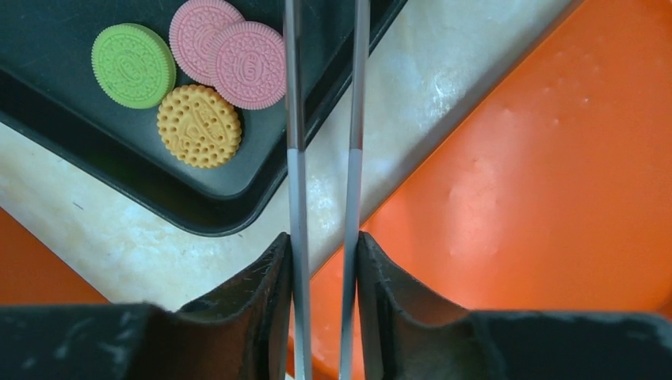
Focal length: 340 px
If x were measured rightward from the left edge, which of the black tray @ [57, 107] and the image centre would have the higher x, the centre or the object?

the centre

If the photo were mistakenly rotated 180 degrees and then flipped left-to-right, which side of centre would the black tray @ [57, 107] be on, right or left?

left

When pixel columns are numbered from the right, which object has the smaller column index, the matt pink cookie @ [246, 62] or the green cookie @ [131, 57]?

the matt pink cookie

